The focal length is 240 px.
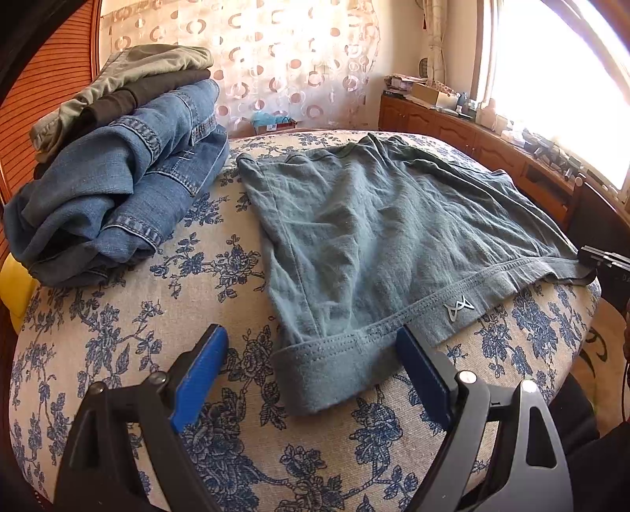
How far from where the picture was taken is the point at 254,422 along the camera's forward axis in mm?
88

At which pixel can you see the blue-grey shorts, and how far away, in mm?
(378, 236), 163 mm

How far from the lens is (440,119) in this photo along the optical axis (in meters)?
1.307

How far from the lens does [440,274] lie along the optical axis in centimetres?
14.2

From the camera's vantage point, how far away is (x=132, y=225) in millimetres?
118

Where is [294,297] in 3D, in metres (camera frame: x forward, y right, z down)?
(0.122, -0.010, 0.018)

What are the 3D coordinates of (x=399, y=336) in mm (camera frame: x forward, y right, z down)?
(107, 40, 35)

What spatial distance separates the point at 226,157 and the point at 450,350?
0.934 ft

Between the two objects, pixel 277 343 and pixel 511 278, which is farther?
pixel 511 278

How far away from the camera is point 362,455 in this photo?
78 millimetres

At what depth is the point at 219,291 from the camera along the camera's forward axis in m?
0.139

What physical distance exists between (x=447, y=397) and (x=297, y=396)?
0.057 metres

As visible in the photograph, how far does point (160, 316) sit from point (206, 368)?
6.3 centimetres

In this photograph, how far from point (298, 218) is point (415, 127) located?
75.22 inches

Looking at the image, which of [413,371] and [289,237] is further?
[289,237]

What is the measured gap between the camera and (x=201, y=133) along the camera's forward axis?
0.192m

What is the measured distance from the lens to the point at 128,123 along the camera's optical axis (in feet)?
0.332

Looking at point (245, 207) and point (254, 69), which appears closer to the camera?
point (245, 207)

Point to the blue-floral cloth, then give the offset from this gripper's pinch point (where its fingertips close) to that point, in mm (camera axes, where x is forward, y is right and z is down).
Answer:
[165, 299], offset (1, -93, -11)

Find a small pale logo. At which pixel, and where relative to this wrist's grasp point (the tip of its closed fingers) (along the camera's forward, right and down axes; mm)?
(458, 307), offset (-5, 87, -8)
